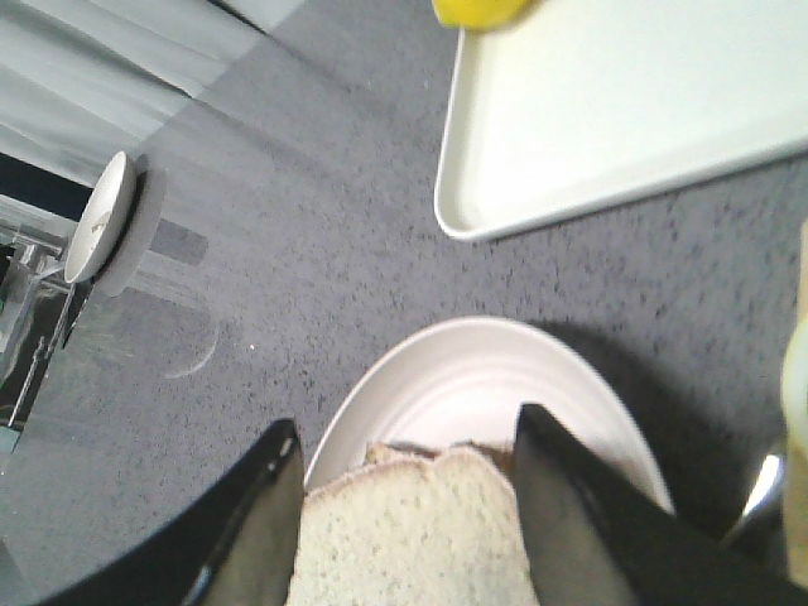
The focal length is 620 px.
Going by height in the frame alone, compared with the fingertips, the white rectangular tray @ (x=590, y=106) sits higher.
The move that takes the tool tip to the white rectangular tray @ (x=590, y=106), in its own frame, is 78 millimetres right, 50 millimetres up and 182 millimetres forward.
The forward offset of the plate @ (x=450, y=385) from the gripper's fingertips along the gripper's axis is 132 millimetres.
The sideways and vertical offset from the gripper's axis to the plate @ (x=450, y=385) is 17 millimetres right and 59 millimetres down.
